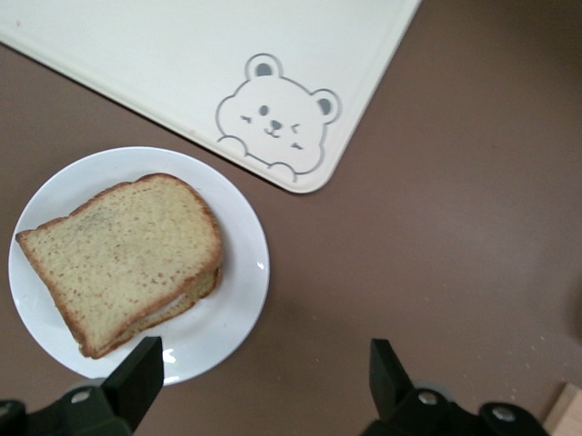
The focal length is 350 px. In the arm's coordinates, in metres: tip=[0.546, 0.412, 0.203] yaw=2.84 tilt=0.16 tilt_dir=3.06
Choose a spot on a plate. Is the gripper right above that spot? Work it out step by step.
Plate: pixel (236, 300)
Where the gripper would land: (251, 264)
Offset right in the image ≈ -0.015 m
Offset up in the image ≈ -0.037 m
Image right, in the arm's axes = (cos(yaw), sin(yaw)) = (cos(2.84), sin(2.84)) = (-0.955, 0.297)
Image up, in the arm's axes = (-sin(yaw), cos(yaw)) = (-0.297, -0.955)
Move = offset right × image right + offset up × image up = -0.015 × (-0.955, 0.297) + (-0.037) × (-0.297, -0.955) = (0.025, 0.031) m
Target = tip + move = (0.546, 0.412) + (0.025, 0.031) = (0.571, 0.443) m
Length of the move = √(0.025² + 0.031²) = 0.040 m
Lined up (within 0.02 m)? 0.040 ≥ 0.02, so no
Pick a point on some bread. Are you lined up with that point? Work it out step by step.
Bread: pixel (124, 259)
Where the gripper would land: (251, 264)
Offset right in the image ≈ -0.108 m
Offset up in the image ≈ 0.017 m
Image right, in the arm's axes = (cos(yaw), sin(yaw)) = (cos(2.84), sin(2.84)) = (-0.955, 0.297)
Image up, in the arm's axes = (-sin(yaw), cos(yaw)) = (-0.297, -0.955)
Move = offset right × image right + offset up × image up = -0.108 × (-0.955, 0.297) + 0.017 × (-0.297, -0.955) = (0.098, -0.048) m
Target = tip + move = (0.546, 0.412) + (0.098, -0.048) = (0.644, 0.364) m
Length of the move = √(0.098² + (-0.048)²) = 0.109 m
Lined up (within 0.02 m)? 0.109 ≥ 0.02, so no
